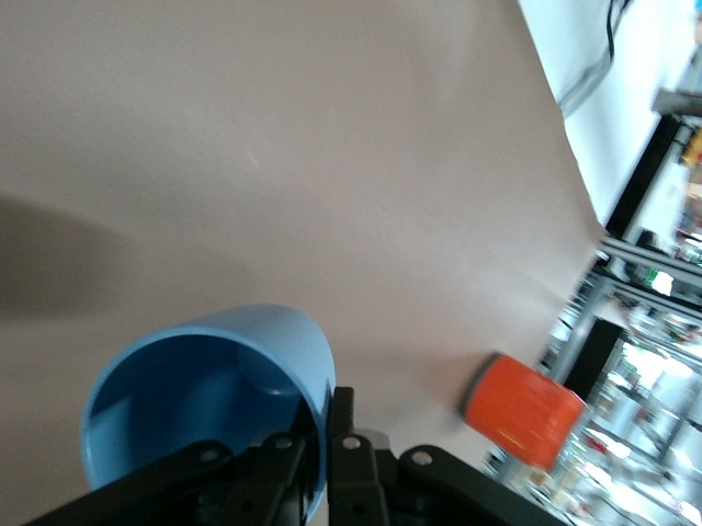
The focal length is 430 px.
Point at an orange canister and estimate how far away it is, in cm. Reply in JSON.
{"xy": [524, 411], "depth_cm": 83.6}
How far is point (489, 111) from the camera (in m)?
0.53
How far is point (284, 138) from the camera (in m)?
0.33
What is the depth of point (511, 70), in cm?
53.4
